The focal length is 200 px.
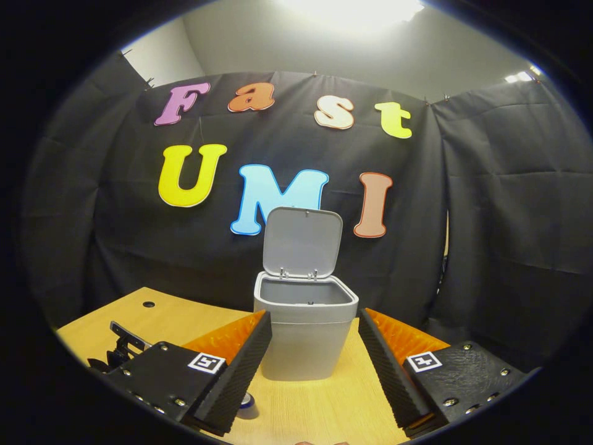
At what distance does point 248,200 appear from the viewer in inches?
28.11

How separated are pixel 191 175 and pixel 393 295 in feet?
3.466

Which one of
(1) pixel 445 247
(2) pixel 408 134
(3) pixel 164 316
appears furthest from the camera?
(2) pixel 408 134

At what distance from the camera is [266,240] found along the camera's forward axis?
47.6cm

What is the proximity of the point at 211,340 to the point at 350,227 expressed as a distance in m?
0.708

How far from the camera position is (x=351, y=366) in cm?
39.3

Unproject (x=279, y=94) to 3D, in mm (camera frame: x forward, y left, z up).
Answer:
(755, 100, 696)

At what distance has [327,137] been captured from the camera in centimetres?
74.8

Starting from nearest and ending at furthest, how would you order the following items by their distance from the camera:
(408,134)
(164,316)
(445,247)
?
1. (164,316)
2. (445,247)
3. (408,134)

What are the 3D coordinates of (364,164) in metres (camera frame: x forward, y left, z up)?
(0.747, -0.274, 0.276)

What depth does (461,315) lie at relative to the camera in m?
0.500

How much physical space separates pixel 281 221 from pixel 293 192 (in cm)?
27.9

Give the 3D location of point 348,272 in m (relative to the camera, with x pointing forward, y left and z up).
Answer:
(0.761, -0.209, -0.234)

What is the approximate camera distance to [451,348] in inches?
2.16

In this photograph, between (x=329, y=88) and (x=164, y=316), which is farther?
(x=329, y=88)

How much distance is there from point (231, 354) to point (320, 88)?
110.4 cm

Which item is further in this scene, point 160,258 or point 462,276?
point 160,258

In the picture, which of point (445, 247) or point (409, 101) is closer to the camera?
point (445, 247)

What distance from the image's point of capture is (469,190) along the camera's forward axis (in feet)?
1.829

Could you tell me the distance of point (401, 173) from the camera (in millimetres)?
753

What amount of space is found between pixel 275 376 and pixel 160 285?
710 mm

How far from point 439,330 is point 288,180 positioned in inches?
38.86

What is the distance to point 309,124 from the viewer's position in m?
0.749
